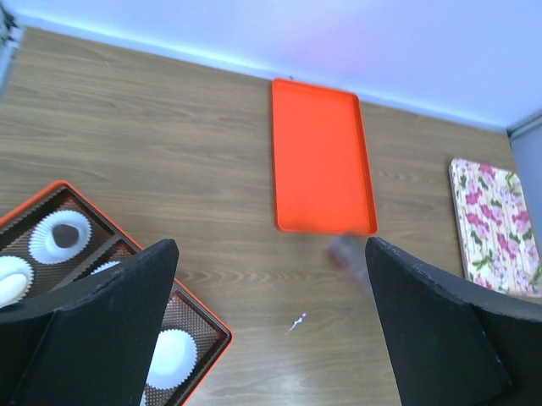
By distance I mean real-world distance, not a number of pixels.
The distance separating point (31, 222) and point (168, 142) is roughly 23.2 centimetres.
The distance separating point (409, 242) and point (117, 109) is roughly 59.0 centimetres.
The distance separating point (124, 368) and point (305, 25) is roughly 61.4 centimetres.
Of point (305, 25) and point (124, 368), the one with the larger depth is point (305, 25).
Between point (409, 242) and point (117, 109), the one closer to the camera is point (117, 109).
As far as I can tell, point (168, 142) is 56.2 centimetres from the camera.
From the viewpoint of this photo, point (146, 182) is 52.8 centimetres away.
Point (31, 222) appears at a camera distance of 43.1 centimetres.
